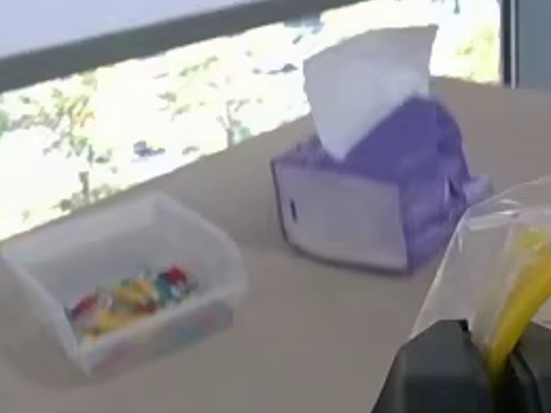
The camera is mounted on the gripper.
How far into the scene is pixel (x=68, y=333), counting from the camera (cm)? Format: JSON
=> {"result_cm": 42.3}
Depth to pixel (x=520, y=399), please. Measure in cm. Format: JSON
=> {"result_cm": 7.4}
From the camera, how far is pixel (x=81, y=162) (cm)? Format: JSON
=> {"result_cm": 99.1}
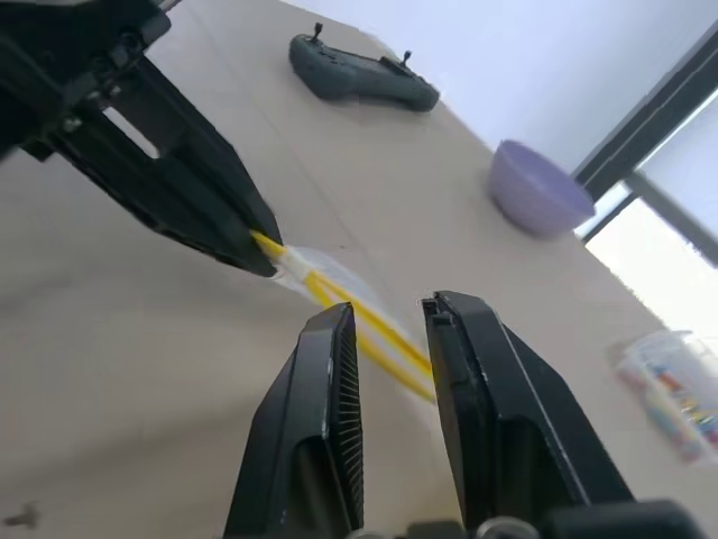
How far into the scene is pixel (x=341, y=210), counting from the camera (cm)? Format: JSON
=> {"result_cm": 29.2}
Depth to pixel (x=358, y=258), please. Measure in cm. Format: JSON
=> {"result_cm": 26.8}
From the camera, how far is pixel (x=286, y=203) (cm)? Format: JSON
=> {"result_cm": 26.4}
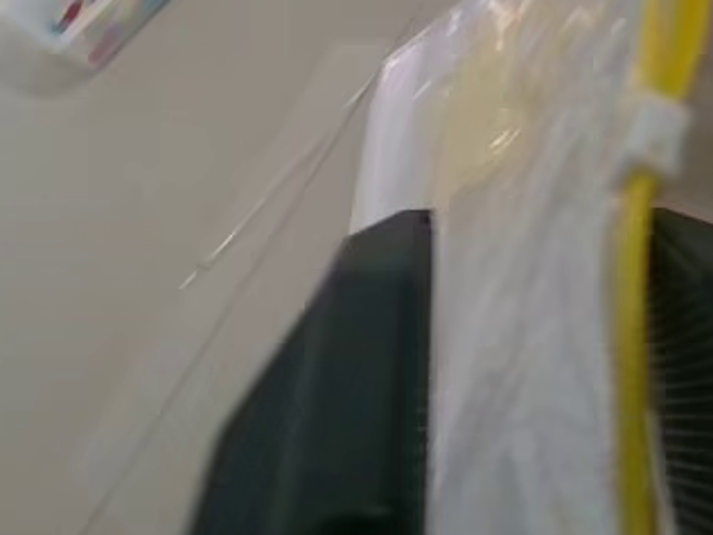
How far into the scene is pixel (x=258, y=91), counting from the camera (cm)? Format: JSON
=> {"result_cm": 32.9}
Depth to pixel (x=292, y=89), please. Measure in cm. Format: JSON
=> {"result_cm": 31.6}
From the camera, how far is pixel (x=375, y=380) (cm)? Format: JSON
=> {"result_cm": 6.9}
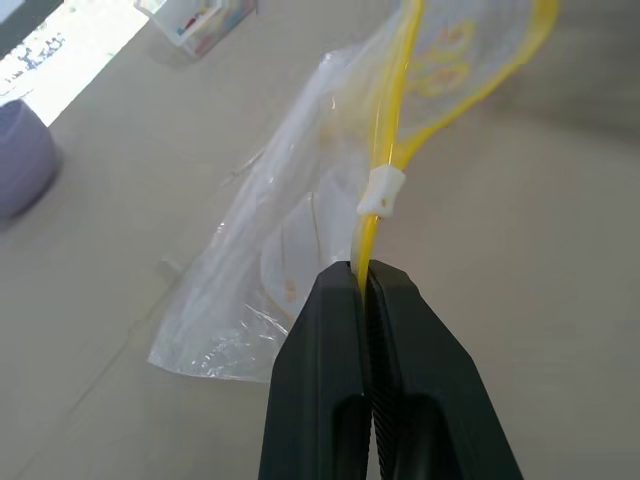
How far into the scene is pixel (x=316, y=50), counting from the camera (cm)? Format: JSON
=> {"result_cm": 26.1}
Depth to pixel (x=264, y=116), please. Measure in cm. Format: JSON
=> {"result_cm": 24.9}
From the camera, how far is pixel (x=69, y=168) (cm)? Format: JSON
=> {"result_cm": 36.4}
